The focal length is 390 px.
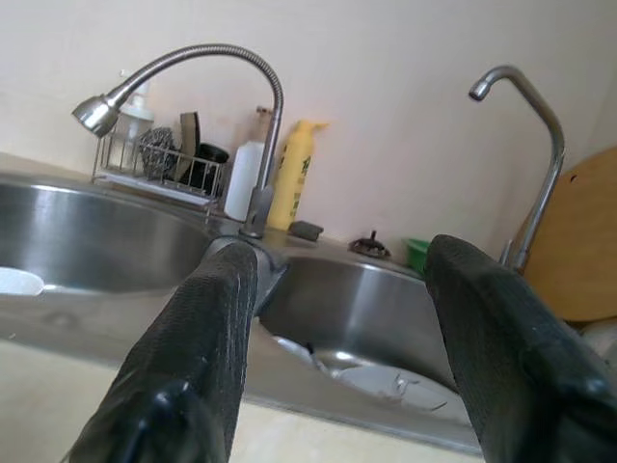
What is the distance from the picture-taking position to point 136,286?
23.55 inches

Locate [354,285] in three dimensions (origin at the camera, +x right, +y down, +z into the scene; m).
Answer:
(0.077, 0.091, 0.609)

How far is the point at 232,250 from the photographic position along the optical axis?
9.5cm

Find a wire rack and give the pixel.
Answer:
(159,169)

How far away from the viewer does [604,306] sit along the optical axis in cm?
50.3

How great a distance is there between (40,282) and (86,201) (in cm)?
13.3

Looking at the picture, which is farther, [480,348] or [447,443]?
[447,443]

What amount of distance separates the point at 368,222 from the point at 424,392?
29.7 cm

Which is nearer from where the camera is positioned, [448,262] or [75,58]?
[448,262]

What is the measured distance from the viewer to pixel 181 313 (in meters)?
0.065

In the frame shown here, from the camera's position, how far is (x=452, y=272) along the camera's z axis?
8.4 centimetres

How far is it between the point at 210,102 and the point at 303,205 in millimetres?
242

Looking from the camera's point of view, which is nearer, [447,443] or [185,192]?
[447,443]

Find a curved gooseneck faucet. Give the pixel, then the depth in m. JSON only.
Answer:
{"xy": [212, 50], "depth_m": 0.502}

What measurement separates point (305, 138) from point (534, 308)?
61.5cm

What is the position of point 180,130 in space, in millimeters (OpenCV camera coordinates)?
(-212, -164, 666)

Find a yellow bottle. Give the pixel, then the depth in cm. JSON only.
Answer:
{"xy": [294, 174], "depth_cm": 65.3}

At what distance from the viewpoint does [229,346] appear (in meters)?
0.068

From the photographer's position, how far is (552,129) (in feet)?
1.941

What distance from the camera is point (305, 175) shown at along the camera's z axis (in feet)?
2.219
